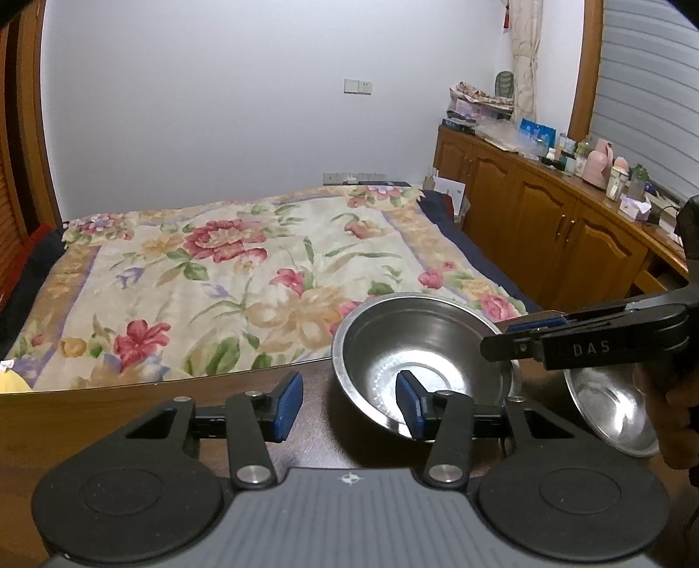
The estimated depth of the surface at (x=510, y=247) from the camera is 146.4cm.
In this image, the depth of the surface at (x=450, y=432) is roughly 7.6cm.
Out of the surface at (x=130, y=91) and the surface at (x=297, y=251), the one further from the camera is the surface at (x=130, y=91).
